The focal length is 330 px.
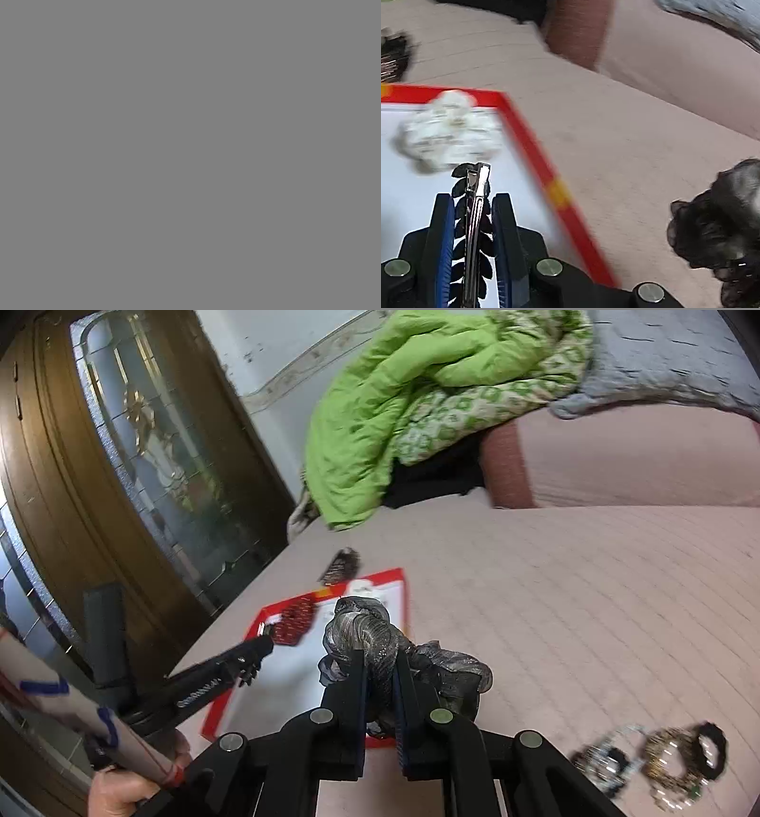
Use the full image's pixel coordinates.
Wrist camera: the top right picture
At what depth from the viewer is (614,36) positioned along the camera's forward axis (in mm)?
591

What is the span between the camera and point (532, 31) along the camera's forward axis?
23.70 inches

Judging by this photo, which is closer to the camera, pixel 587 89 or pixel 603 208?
pixel 603 208

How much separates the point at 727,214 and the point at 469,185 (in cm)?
12.1

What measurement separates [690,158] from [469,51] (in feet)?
1.216

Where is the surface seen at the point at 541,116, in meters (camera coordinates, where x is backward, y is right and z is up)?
(-0.398, -0.035, 0.045)

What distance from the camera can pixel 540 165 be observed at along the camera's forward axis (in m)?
0.294

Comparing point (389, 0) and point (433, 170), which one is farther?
point (389, 0)

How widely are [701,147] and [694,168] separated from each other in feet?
0.303

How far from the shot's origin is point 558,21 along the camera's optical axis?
1.939 feet

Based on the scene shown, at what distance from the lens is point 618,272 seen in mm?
279

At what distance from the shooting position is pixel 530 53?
0.521 m

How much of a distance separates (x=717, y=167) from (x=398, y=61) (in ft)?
1.650

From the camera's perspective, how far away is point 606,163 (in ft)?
1.278

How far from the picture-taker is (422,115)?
0.262m

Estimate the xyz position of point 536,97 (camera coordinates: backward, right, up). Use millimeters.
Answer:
(-428, -44, 74)

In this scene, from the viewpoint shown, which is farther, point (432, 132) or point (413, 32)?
point (413, 32)
